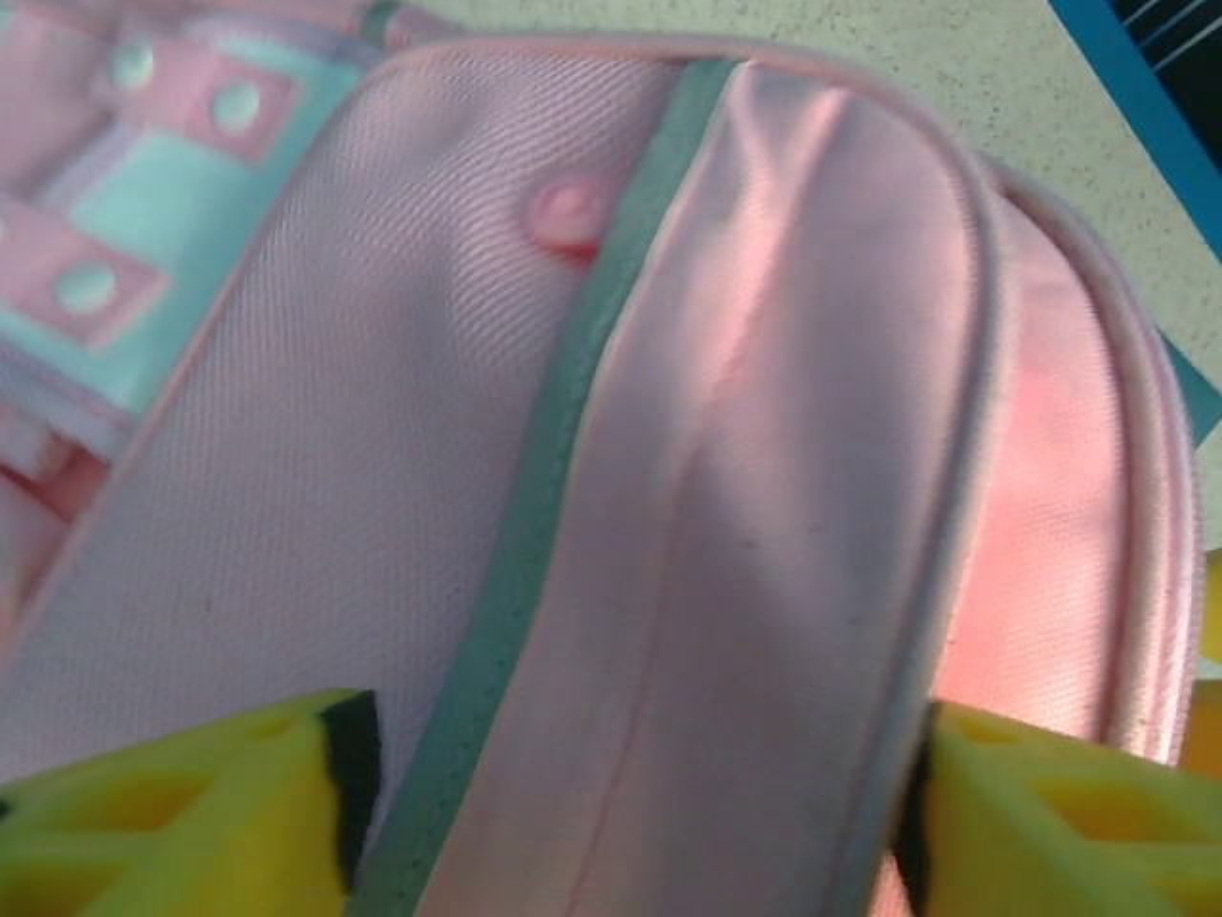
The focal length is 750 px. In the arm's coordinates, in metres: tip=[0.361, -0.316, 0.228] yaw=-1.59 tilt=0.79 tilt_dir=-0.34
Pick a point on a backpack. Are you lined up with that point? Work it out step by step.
Backpack: pixel (625, 402)
Going straight down, the gripper lands at: (462, 681)
Error right in the image ≈ 0.004 m
Error up in the image ≈ 0.048 m
Image right, in the arm's axes = (cos(yaw), sin(yaw)) = (cos(-1.59), sin(-1.59)) = (-0.019, -1.000)
Image up, in the arm's axes = (-sin(yaw), cos(yaw)) = (1.000, -0.019)
Move = error right · image right + error up · image up = 0.004 · (-0.019, -1.000) + 0.048 · (1.000, -0.019) = (0.048, -0.005) m
Target = tip + move = (0.361, -0.316) + (0.048, -0.005) = (0.409, -0.321) m
Distance to move = √(0.048² + (-0.005)²) = 0.048 m
Lined up (within 0.02 m)? 0.048 ≥ 0.02, so no
